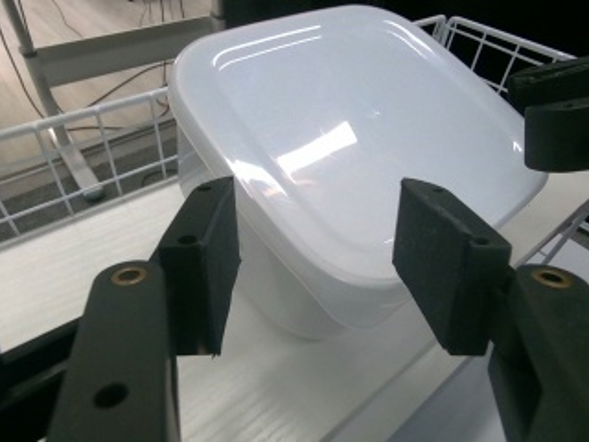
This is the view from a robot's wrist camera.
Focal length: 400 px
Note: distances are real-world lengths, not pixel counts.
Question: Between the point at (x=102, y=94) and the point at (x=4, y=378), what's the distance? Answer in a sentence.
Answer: The point at (x=102, y=94) and the point at (x=4, y=378) sit about 2.119 meters from each other.

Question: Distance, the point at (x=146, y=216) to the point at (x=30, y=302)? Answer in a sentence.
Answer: The distance separating the point at (x=146, y=216) and the point at (x=30, y=302) is roughly 0.064 meters.

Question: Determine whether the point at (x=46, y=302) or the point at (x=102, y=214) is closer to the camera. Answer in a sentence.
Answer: Between the point at (x=46, y=302) and the point at (x=102, y=214), the one that comes first in depth is the point at (x=46, y=302).

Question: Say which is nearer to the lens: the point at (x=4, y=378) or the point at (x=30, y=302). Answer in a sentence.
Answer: The point at (x=4, y=378) and the point at (x=30, y=302) differ in depth, and the closer of them is the point at (x=4, y=378).

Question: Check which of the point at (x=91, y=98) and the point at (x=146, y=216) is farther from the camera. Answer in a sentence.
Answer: Comparing how far the point at (x=91, y=98) and the point at (x=146, y=216) are from the camera, the farther is the point at (x=91, y=98).

